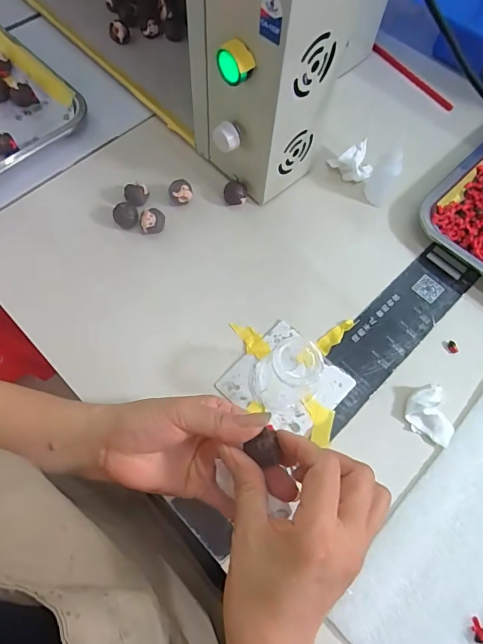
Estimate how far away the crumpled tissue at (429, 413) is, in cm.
35.6
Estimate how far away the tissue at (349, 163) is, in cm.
46.3
